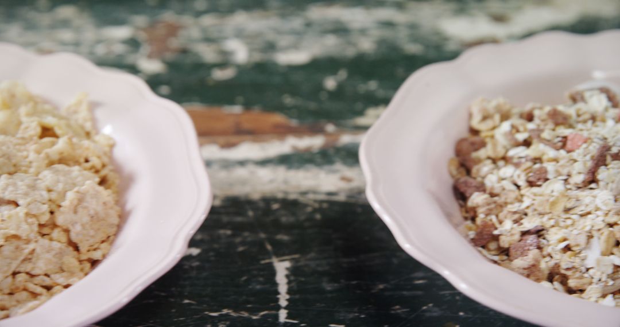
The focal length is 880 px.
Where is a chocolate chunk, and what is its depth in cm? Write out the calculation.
Location: (596, 163)
Opposite edges: (584, 186), (607, 143)
Apparent size = √((607 − 584)² + (186 − 143)²) = 49 px
Actual size ≈ 2.1 cm
Depth = focal length × actual size ÷ apparent size = 880 × 2.1 ÷ 49 = 37.7 cm
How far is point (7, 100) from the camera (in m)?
0.411
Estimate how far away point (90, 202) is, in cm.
37.5
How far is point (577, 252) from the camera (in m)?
0.365
